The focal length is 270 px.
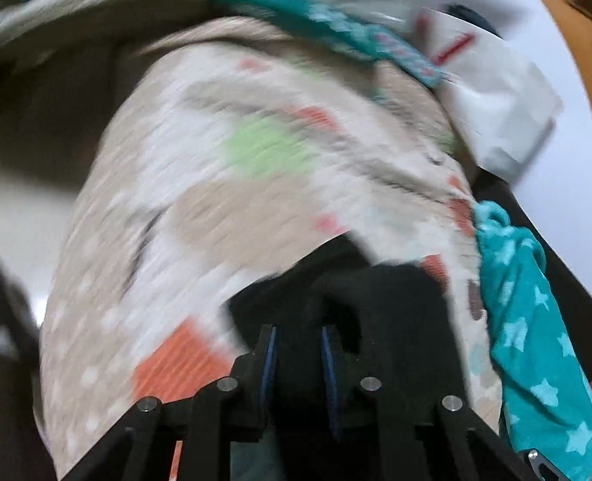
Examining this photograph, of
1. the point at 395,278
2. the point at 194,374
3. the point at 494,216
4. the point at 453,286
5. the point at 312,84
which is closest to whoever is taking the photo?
the point at 194,374

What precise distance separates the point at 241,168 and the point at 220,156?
0.071ft

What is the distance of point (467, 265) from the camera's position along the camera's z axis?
0.37m

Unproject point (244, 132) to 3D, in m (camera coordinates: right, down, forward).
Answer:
(-0.049, -0.103, 0.237)

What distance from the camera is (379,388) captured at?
0.223 ft

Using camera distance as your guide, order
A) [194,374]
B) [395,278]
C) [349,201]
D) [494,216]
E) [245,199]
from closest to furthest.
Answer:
[194,374] → [395,278] → [245,199] → [349,201] → [494,216]

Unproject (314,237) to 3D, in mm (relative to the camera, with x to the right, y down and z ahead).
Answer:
(15, -3, 220)

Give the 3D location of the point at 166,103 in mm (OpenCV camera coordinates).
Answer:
(-128, -139, 217)

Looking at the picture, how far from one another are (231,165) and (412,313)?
178 millimetres

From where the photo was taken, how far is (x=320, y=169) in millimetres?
269

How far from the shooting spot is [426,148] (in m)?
0.47

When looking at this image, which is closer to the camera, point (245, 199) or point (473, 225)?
point (245, 199)

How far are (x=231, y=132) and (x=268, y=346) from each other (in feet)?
0.66

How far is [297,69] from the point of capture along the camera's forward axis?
1.249 ft

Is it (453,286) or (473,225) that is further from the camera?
(473,225)

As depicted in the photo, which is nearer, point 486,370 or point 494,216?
point 486,370

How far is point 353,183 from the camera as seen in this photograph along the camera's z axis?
0.960 feet

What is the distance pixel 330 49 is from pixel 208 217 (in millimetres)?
415

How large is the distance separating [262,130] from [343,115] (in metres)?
0.17

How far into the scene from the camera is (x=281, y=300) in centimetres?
16.1

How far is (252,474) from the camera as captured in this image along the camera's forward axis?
10.7 cm

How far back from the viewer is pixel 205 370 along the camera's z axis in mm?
134

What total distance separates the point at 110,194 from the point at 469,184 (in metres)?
0.75
